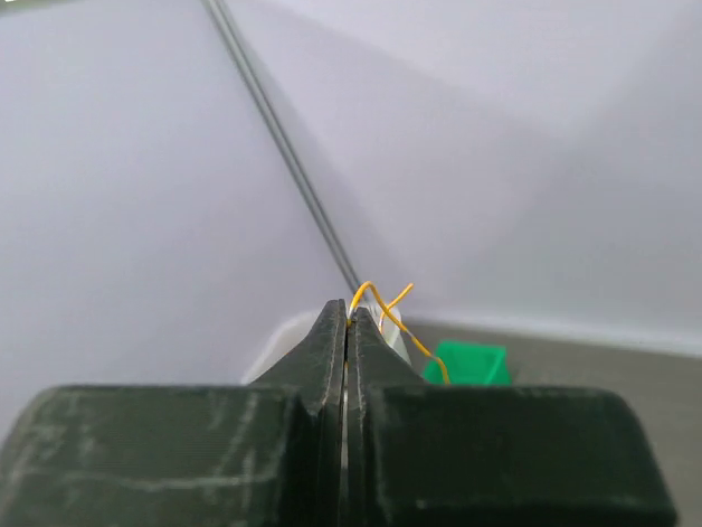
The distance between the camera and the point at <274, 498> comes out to 0.036 m.
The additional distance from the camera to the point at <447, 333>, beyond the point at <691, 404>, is 0.375 m.
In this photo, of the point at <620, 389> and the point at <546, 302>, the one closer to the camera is the point at <620, 389>.
